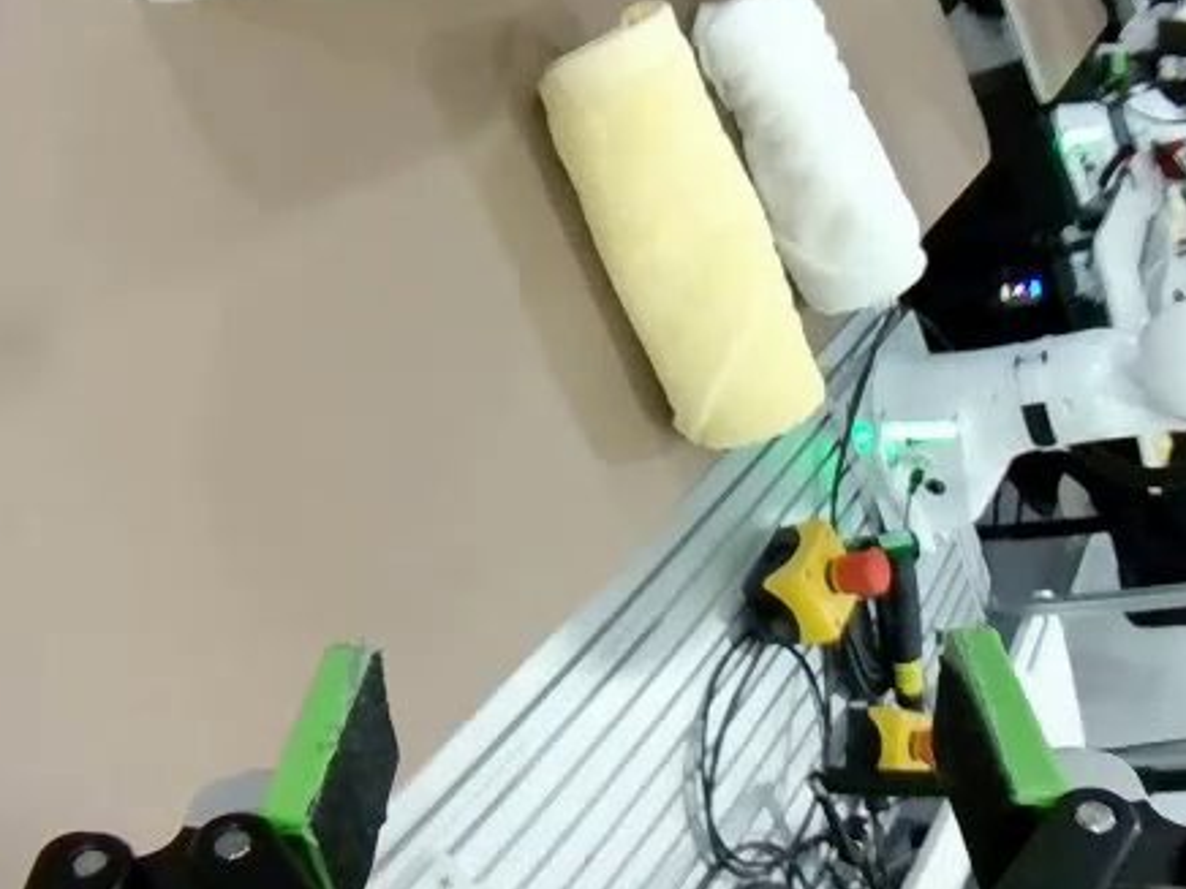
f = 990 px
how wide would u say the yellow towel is 0.078 meters
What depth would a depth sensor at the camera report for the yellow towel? 0.448 meters
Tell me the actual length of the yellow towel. 0.208 meters
